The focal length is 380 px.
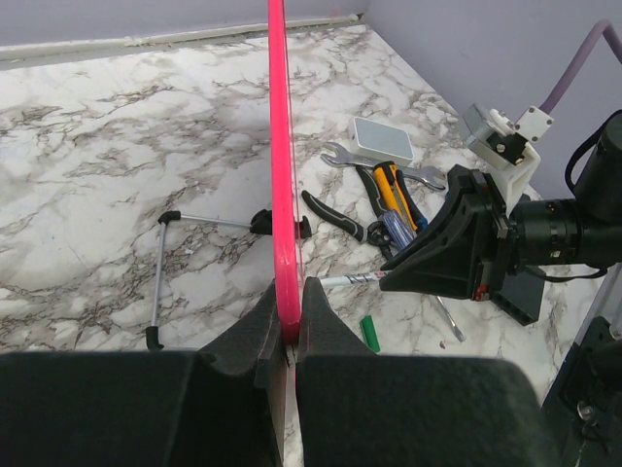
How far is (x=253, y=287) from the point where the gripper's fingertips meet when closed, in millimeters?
272

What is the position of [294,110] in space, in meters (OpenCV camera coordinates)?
(-0.030, -0.200, 0.594)

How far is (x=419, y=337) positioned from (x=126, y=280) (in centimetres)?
33.2

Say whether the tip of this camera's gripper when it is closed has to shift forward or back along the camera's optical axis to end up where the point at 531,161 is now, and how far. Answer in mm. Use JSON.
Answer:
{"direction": "forward", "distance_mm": 119}

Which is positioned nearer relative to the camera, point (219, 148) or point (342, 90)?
point (219, 148)

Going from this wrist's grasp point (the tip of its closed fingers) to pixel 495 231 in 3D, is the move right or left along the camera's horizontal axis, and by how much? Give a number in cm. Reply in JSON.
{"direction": "right", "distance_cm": 14.3}

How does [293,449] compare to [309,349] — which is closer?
[309,349]

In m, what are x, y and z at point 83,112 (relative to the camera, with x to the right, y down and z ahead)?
(-0.274, -0.149, 0.446)

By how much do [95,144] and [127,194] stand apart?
0.076 metres

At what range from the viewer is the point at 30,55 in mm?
467

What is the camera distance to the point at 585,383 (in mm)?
515

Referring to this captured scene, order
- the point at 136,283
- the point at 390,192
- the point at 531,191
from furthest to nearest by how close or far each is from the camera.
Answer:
the point at 531,191, the point at 390,192, the point at 136,283

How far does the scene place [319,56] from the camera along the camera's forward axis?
0.703 m

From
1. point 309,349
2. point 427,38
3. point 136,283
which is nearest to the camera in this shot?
point 309,349

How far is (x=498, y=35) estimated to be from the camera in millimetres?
715

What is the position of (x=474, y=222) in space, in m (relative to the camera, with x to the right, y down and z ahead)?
(0.124, -0.012, 0.293)

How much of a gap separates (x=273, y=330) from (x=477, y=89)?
2.739ft

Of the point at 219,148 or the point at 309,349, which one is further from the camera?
the point at 219,148

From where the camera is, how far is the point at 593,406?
0.498m

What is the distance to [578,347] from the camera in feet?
1.823

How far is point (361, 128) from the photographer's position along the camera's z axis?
59.8 centimetres

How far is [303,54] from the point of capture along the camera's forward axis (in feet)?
2.255

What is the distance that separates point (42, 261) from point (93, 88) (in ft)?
0.801

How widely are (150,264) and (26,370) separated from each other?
37.7 centimetres

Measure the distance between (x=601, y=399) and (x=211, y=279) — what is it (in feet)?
1.754

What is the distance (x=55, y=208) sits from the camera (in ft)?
1.233

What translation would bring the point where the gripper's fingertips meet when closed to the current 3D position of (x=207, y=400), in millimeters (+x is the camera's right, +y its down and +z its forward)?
(-6, 1, -103)
